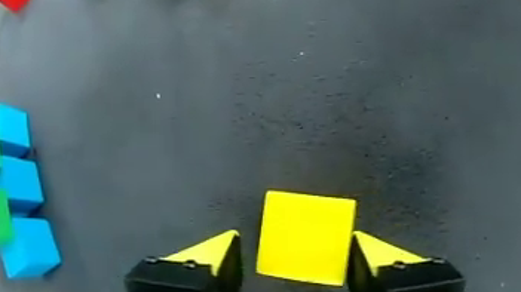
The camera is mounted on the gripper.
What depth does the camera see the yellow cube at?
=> The photo places the yellow cube at a depth of 9.3cm.
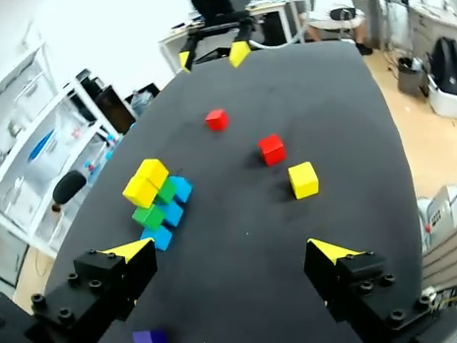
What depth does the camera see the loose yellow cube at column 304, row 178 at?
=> The photo places the loose yellow cube at column 304, row 178 at a depth of 23.9cm.
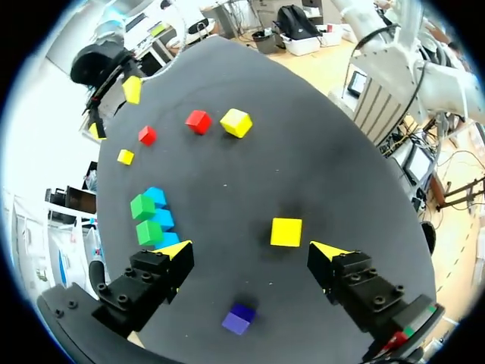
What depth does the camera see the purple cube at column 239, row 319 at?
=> The photo places the purple cube at column 239, row 319 at a depth of 14.7cm.
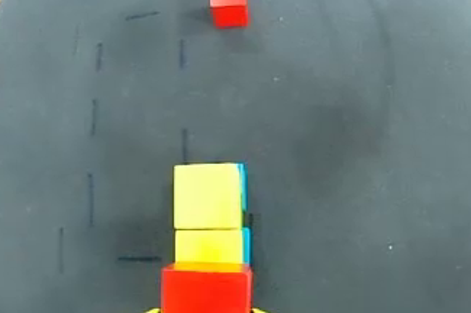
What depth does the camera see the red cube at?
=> The photo places the red cube at a depth of 10.8cm.
